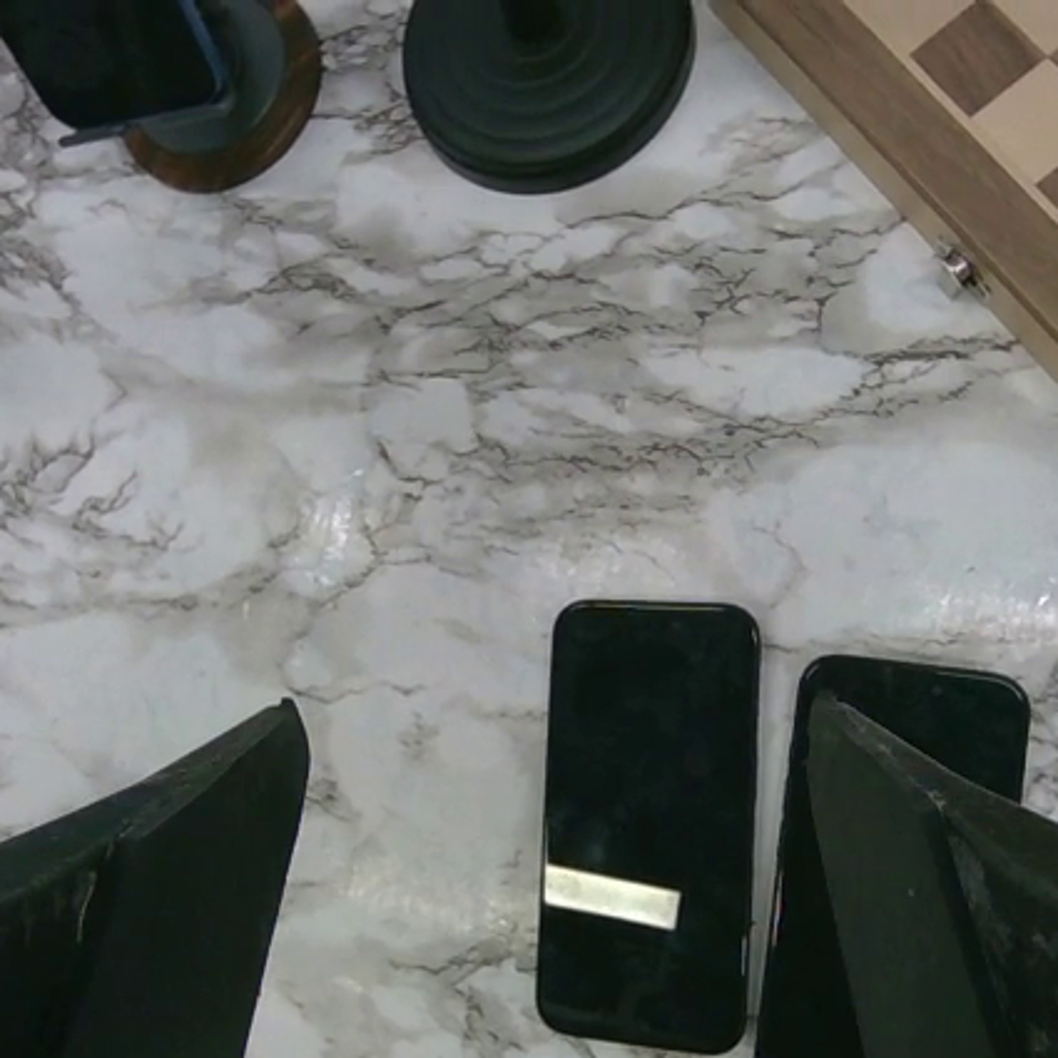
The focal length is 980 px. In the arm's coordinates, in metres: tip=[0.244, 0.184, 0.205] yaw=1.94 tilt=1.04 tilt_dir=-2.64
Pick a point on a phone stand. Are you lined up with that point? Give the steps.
Phone stand: at (533, 93)
Going straight down, the gripper lands at: (704, 743)
Error right in the image ≈ -0.052 m
Error up in the image ≈ 0.235 m
Image right, in the arm's axes = (cos(yaw), sin(yaw)) = (cos(1.94), sin(1.94)) = (-0.361, 0.933)
Image up, in the arm's axes = (-sin(yaw), cos(yaw)) = (-0.933, -0.361)
Move = error right × image right + error up × image up = -0.052 × (-0.361, 0.933) + 0.235 × (-0.933, -0.361) = (-0.200, -0.133) m
Goal = tip + move = (0.244, 0.184) + (-0.200, -0.133) = (0.044, 0.051) m
Length of the move = √((-0.200)² + (-0.133)²) = 0.240 m
Lined up (within 0.02 m)? 0.240 ≥ 0.02, so no
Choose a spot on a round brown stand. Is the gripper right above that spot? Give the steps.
Round brown stand: at (220, 168)
Going straight down, the gripper lands at: (704, 743)
Error right in the image ≈ -0.188 m
Error up in the image ≈ 0.236 m
Image right, in the arm's axes = (cos(yaw), sin(yaw)) = (cos(1.94), sin(1.94)) = (-0.361, 0.933)
Image up, in the arm's axes = (-sin(yaw), cos(yaw)) = (-0.933, -0.361)
Move = error right × image right + error up × image up = -0.188 × (-0.361, 0.933) + 0.236 × (-0.933, -0.361) = (-0.152, -0.261) m
Goal = tip + move = (0.244, 0.184) + (-0.152, -0.261) = (0.092, -0.077) m
Length of the move = √((-0.152)² + (-0.261)²) = 0.302 m
Lined up (within 0.02 m)? 0.302 ≥ 0.02, so no
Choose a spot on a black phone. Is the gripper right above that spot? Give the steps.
Black phone: at (962, 715)
Going straight down, the gripper lands at: (704, 743)
Error right in the image ≈ 0.082 m
Error up in the image ≈ 0.007 m
Image right, in the arm's axes = (cos(yaw), sin(yaw)) = (cos(1.94), sin(1.94)) = (-0.361, 0.933)
Image up, in the arm's axes = (-sin(yaw), cos(yaw)) = (-0.933, -0.361)
Move = error right × image right + error up × image up = 0.082 × (-0.361, 0.933) + 0.007 × (-0.933, -0.361) = (-0.036, 0.074) m
Goal = tip + move = (0.244, 0.184) + (-0.036, 0.074) = (0.208, 0.258) m
Length of the move = √((-0.036)² + 0.074²) = 0.082 m
Lined up (within 0.02 m)? 0.082 ≥ 0.02, so no
